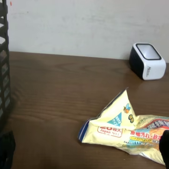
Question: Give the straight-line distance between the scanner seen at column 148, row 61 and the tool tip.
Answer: Estimated at 440 mm.

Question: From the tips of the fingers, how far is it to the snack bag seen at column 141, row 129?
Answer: approx 182 mm

